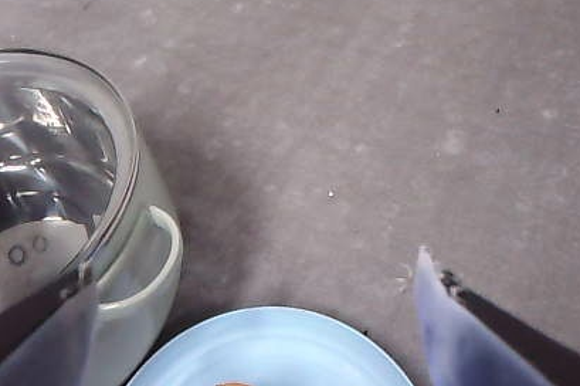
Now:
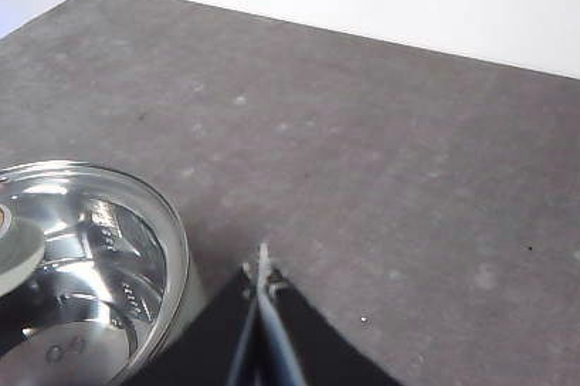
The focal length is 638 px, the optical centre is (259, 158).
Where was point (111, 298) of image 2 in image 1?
[65, 194]
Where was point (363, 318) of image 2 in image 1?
[330, 193]
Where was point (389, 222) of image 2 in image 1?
[353, 96]
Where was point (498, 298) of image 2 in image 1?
[466, 163]
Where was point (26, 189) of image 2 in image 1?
out of view
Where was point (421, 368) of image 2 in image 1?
[390, 236]
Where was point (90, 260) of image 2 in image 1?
[37, 156]
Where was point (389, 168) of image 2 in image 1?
[351, 41]
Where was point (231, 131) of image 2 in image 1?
[184, 15]
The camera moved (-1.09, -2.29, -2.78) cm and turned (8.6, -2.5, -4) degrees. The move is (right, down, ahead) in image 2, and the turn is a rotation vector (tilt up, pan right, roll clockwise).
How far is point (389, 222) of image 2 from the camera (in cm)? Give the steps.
Same point in image 1: (353, 96)
Lens distortion: small
Corrected for the turn = (353, 96) rotated by (-8.6, 2.5, 4) degrees = (382, 200)
Shift in y = 200 - 222 = -22 px
Pixels from centre = 200 - 158 = 42 px
Depth = (focal length * move down - pixels from centre * move ahead) / shift = (638 * (-2.29) - 42 * (-2.78)) / (-22) = (-1461.02 - (-116.76)) / (-22) = -1344.26 / (-22) = 61.1 cm
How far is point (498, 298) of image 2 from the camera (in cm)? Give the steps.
Same point in image 1: (466, 163)
Lens distortion: small
Corrected for the turn = (466, 163) rotated by (-8.6, 2.5, 4) degrees = (496, 276)
Shift in y = 276 - 298 = -22 px
Pixels from centre = 276 - 158 = 118 px
Depth = (focal length * move down - pixels from centre * move ahead) / shift = (638 * (-2.29) - 118 * (-2.78)) / (-22) = (-1461.02 - (-328.04)) / (-22) = -1132.98 / (-22) = 51.5 cm
